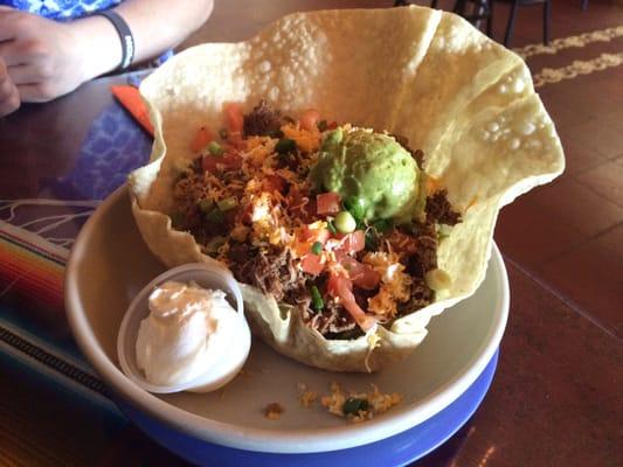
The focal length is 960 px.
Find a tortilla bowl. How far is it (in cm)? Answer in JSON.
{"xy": [372, 93], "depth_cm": 61.6}
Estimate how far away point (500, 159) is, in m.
0.522
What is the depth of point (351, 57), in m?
0.619
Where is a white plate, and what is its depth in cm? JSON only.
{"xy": [265, 369], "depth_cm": 49.2}
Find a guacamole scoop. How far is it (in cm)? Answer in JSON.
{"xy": [368, 173], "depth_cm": 51.5}
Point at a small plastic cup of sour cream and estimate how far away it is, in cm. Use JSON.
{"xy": [216, 362], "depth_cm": 45.7}
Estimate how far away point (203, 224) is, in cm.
54.1
